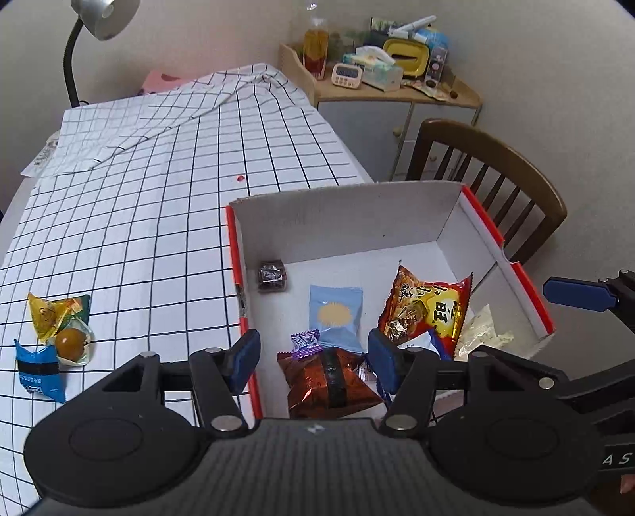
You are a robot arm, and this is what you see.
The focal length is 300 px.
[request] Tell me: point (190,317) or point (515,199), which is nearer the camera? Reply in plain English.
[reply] The nearer to the camera, of point (190,317) and point (515,199), is point (190,317).
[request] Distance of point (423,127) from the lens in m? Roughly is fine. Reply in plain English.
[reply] The camera sees point (423,127) at a depth of 0.67 m.
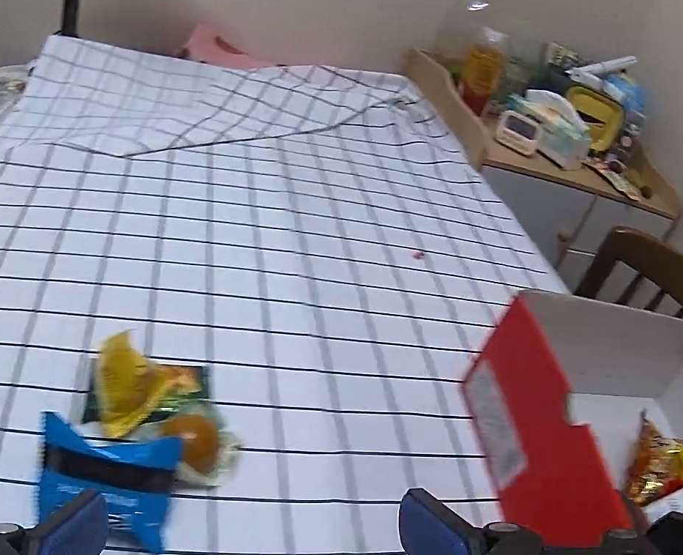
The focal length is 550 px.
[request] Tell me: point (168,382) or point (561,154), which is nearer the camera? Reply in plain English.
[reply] The nearer to the camera, of point (168,382) and point (561,154), is point (168,382).
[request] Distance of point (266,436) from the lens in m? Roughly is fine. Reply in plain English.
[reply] The camera sees point (266,436) at a depth of 0.36 m.
